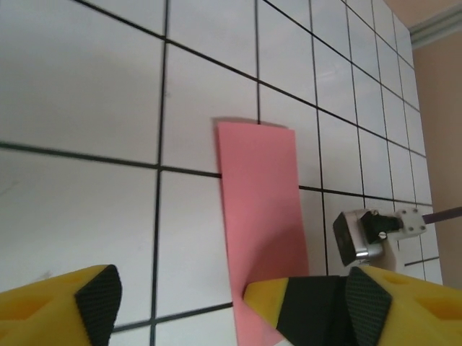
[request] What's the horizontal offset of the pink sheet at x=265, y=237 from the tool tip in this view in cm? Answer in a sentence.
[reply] Centering the tool tip on the pink sheet at x=265, y=237 calls for a sideways translation of 2.9 cm to the right.
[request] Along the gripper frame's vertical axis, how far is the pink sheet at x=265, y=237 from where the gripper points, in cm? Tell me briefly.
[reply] It's 9.1 cm down in the gripper's frame.
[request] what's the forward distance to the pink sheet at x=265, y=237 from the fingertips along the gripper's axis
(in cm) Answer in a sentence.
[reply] The fingertips would draw even with the pink sheet at x=265, y=237 after a forward move of 13.4 cm.
